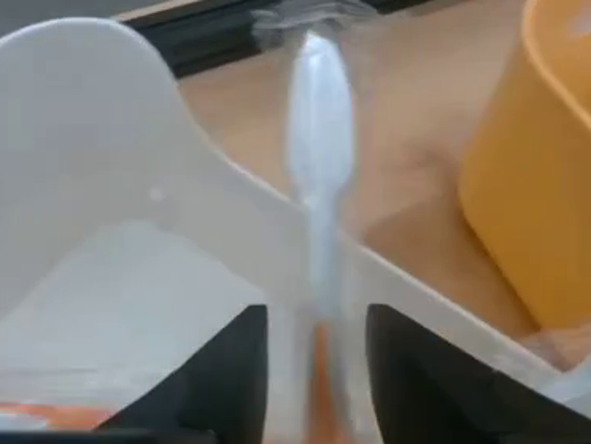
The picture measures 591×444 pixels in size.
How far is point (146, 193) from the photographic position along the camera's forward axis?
17.3 centimetres

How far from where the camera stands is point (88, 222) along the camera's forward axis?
0.170m

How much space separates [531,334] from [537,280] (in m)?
0.022

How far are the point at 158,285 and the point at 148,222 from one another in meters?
0.024

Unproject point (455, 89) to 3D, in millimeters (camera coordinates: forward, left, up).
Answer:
(235, -71, 59)

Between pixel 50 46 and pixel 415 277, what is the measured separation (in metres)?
0.135

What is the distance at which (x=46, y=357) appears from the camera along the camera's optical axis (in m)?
0.155

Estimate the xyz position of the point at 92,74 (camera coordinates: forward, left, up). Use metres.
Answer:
(0.133, 0.053, 0.038)

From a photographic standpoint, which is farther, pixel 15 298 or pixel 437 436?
pixel 15 298

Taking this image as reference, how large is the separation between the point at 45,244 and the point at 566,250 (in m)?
0.161

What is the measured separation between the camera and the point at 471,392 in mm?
68

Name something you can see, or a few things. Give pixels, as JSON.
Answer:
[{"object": "orange-pink handle", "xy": [321, 346]}]

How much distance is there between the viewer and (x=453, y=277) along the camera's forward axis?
186mm

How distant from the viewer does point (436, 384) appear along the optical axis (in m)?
0.072

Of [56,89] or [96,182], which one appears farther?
[96,182]

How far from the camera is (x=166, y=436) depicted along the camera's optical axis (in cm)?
3.5

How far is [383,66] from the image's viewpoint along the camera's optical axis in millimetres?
236

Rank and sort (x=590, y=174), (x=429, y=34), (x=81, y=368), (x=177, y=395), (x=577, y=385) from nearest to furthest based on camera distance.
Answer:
(x=177, y=395) → (x=577, y=385) → (x=590, y=174) → (x=81, y=368) → (x=429, y=34)
